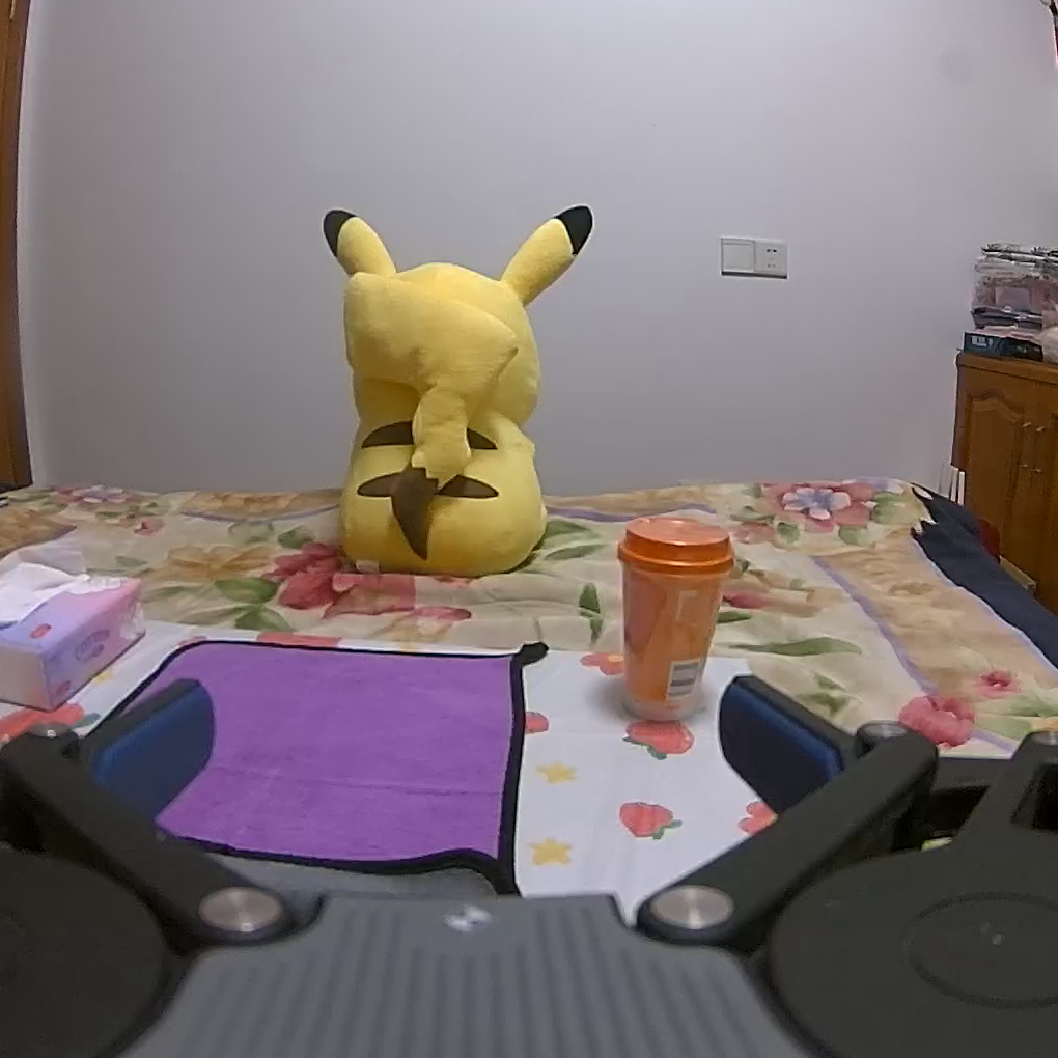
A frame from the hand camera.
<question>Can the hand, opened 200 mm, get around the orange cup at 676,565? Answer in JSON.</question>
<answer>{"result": true}</answer>
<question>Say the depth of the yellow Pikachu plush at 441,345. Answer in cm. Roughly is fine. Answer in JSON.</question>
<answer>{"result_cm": 78}</answer>
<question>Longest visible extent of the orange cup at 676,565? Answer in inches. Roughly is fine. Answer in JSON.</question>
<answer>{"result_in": 6}</answer>
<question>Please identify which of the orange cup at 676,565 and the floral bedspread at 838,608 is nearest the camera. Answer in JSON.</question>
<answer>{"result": "orange cup"}</answer>
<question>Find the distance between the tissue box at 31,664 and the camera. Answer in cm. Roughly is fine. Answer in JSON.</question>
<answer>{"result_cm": 49}</answer>
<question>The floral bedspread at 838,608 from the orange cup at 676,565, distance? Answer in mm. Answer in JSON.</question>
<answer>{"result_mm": 363}</answer>
